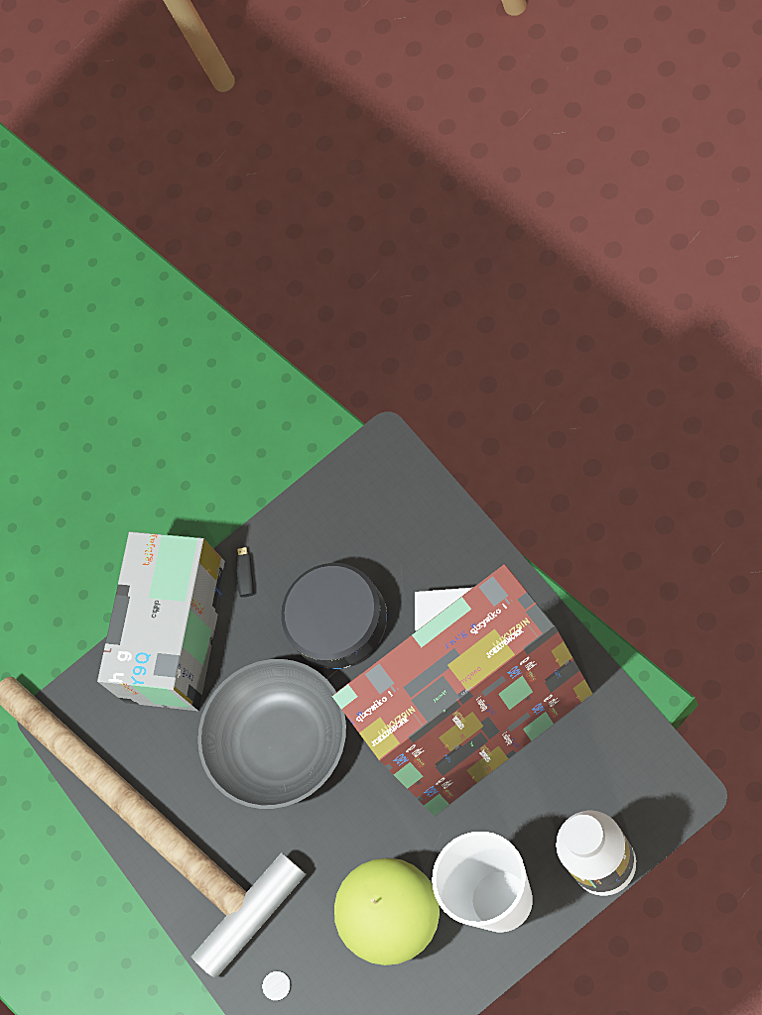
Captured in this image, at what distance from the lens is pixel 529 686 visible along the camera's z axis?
5.740ft

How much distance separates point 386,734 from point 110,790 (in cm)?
32.2

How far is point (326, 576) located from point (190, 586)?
113mm

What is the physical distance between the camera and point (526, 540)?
259.5cm

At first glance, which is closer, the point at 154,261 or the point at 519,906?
the point at 519,906

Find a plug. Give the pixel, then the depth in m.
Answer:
(244, 573), 1.956 m

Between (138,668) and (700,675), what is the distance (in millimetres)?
826

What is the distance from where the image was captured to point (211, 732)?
1901 millimetres

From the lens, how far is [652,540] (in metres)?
2.560

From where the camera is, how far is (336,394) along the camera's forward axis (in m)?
2.713

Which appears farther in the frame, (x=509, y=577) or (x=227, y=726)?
(x=227, y=726)

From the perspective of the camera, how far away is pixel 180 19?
8.978 feet

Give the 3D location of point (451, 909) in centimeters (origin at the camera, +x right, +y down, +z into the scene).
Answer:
(5.4, 30.7, 174.2)

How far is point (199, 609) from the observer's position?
1.913m

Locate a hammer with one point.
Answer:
(162,835)

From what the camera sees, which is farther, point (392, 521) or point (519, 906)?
point (392, 521)

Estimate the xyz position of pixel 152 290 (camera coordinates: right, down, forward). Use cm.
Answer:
(-20.8, -19.7, 208.2)

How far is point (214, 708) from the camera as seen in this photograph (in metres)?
1.904

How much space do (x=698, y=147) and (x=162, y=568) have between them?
109.2 cm
